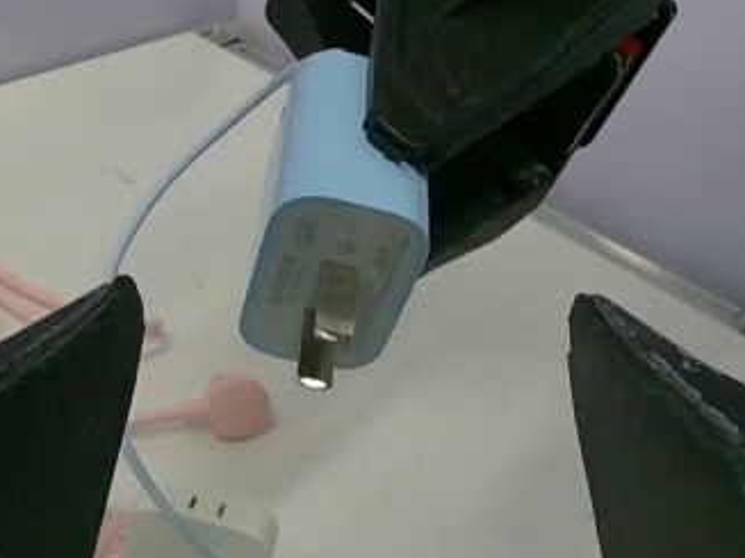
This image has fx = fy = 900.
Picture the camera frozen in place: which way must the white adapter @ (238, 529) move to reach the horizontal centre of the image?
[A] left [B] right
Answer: [B] right
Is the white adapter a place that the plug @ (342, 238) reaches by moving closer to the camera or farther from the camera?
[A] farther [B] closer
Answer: [A] farther
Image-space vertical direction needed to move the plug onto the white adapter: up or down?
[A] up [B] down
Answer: [B] down
